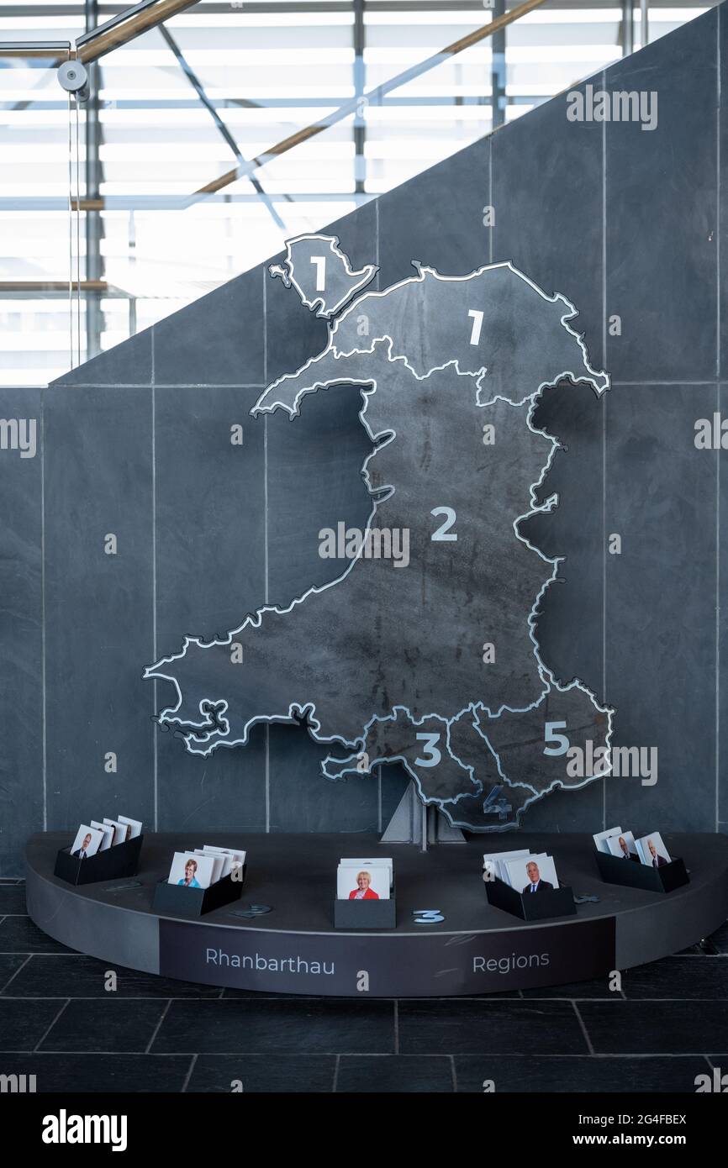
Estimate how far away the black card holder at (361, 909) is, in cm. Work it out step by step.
Edges: (333, 915), (396, 911)
Actual size ≈ 24.4 cm
Size in the image = √((396 - 333)² + (915 - 911)²) = 63 px
Focal length ≈ 1040 px
Distance from the camera = focal length · actual size / size in the image = 1040 · 24.4 / 63 = 402.8 cm
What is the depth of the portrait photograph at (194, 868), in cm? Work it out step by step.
Edges: (170, 866), (213, 874)
Actual size ≈ 17.9 cm
Size in the image = √((213 - 170)² + (874 - 866)²) = 44 px
Distance from the camera = focal length · actual size / size in the image = 1040 · 17.9 / 44 = 423.1 cm
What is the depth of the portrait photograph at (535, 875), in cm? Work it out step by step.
Edges: (506, 872), (556, 872)
Actual size ≈ 20.2 cm
Size in the image = 556 - 506 = 50 px
Distance from the camera = focal length · actual size / size in the image = 1040 · 20.2 / 50 = 420.2 cm
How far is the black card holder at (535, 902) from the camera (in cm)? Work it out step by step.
Edges: (486, 898), (575, 903)
Actual size ≈ 35.6 cm
Size in the image = √((575 - 486)² + (903 - 898)²) = 89 px
Distance from the camera = focal length · actual size / size in the image = 1040 · 35.6 / 89 = 416.0 cm
